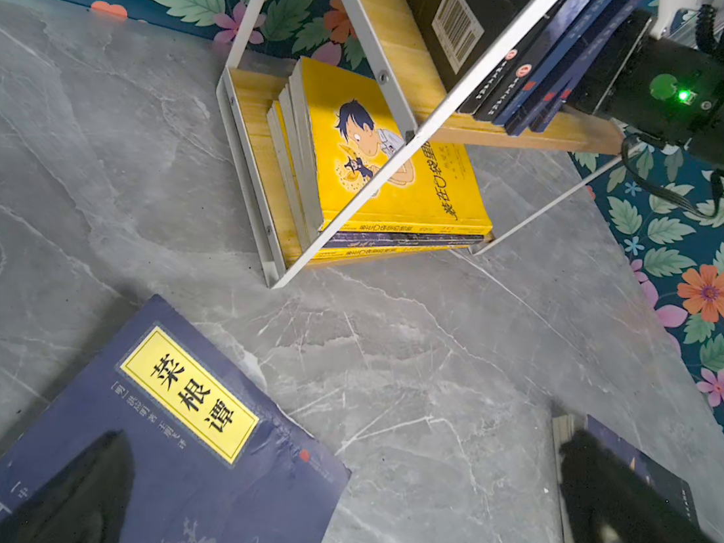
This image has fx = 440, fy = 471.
(1) If I poke the navy book at (x=237, y=481) on its left side, will it slide toward the centre of the photo?
Options: yes | no
Solution: yes
(2) A vertical partition drawn in the image halfway between the navy book at (x=237, y=481) and the yellow book at (x=346, y=139) splits the picture in two. Which part holds the yellow book at (x=346, y=139): left or right?
Options: right | left
Solution: right
(3) If pixels are streamed from the bottom row upward, does the navy book at (x=237, y=481) arrive before the yellow book at (x=346, y=139)?
Options: no | yes
Solution: yes
(4) Discarding the one that sits higher in the picture, which of the navy book at (x=237, y=481) or the yellow book at (x=346, y=139) is kept?
Options: the navy book | the yellow book
Solution: the navy book
